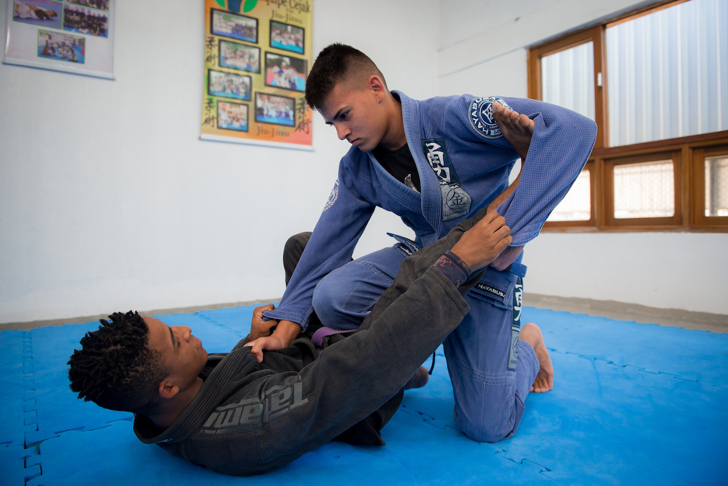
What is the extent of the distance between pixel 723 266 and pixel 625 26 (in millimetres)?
2161

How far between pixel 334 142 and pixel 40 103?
2.52m

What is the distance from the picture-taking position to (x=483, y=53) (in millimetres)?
4586

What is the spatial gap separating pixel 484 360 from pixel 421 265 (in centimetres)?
49

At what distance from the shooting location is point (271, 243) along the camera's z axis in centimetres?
411

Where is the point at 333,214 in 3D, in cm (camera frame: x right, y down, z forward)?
(-12, -12, 164)

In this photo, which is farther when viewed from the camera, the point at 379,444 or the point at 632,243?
the point at 632,243

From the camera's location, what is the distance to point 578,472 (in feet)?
3.47

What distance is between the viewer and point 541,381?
1.71 m

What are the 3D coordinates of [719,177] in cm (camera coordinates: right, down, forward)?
(267, -49, 310)

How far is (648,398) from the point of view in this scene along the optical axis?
1.57 m

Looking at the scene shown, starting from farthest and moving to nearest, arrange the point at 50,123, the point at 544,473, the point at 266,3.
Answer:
1. the point at 266,3
2. the point at 50,123
3. the point at 544,473

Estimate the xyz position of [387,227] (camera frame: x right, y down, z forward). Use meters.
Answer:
(0.28, -0.19, 4.85)

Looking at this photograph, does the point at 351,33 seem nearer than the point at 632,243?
No

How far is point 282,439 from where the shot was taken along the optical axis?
0.91 metres

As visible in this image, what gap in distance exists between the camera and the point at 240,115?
12.8 ft

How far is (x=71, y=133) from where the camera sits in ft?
10.7

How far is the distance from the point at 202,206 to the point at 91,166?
0.90m

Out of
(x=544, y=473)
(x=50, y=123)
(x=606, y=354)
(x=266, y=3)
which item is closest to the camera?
(x=544, y=473)

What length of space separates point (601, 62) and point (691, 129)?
0.96 m

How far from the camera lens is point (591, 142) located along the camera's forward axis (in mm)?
1137

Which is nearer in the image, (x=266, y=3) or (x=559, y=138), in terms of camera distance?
(x=559, y=138)

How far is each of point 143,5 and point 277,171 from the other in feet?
5.81
